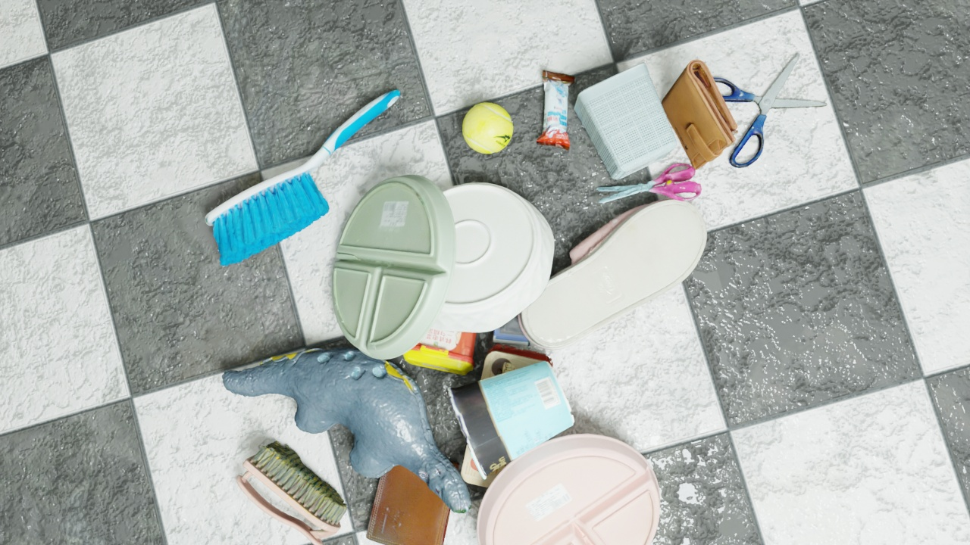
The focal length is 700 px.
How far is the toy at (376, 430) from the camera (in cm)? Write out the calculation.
Opposite edges: (242, 369), (466, 512)
Actual span across the view ≈ 33.0 cm
Span in the image = √((466 - 242)² + (512 - 369)²) = 266 px
Distance from the camera = focal length × actual span / span in the image = 700 × 33.0 / 266 = 86.8 cm
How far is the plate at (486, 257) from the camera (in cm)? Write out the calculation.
Opposite edges: (489, 183), (489, 332)
Actual span across the view ≈ 18.4 cm
Span in the image = 332 - 183 = 149 px
Distance from the camera = focal length × actual span / span in the image = 700 × 18.4 / 149 = 86.4 cm
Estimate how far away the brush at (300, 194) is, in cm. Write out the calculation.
Opposite edges: (208, 225), (400, 94)
Actual span across the view ≈ 30.8 cm
Span in the image = √((400 - 208)² + (225 - 94)²) = 232 px
Distance from the camera = focal length × actual span / span in the image = 700 × 30.8 / 232 = 92.9 cm
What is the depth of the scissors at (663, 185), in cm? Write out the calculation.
Opposite edges: (596, 188), (700, 185)
Actual span across the view ≈ 13.4 cm
Span in the image = √((700 - 596)² + (188 - 185)²) = 104 px
Distance from the camera = focal length × actual span / span in the image = 700 × 13.4 / 104 = 90.2 cm
